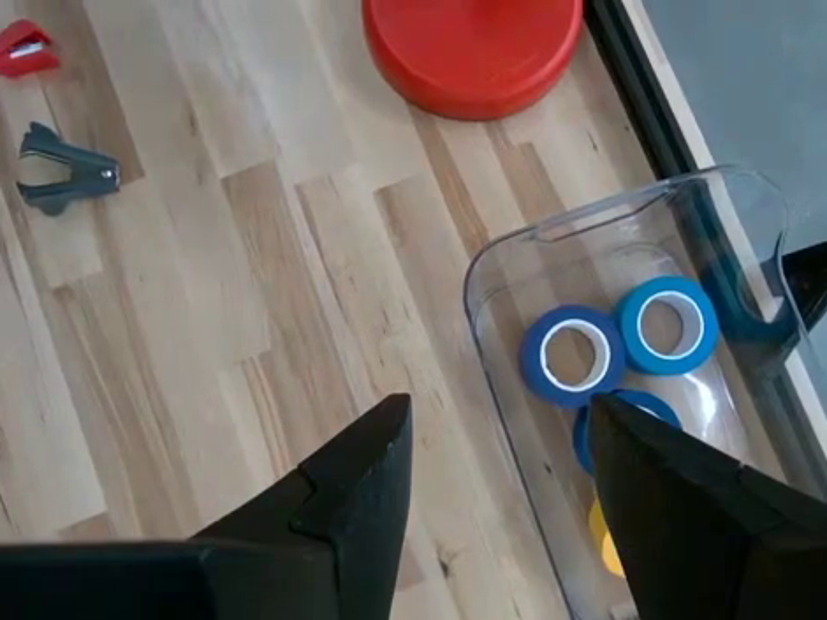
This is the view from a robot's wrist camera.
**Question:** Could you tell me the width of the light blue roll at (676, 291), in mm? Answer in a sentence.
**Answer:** To grasp the light blue roll at (676, 291), the gripper must open about 59 mm.

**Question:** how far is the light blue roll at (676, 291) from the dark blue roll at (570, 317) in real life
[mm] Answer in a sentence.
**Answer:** The vector from the dark blue roll at (570, 317) to the light blue roll at (676, 291) has a length of 69 mm.

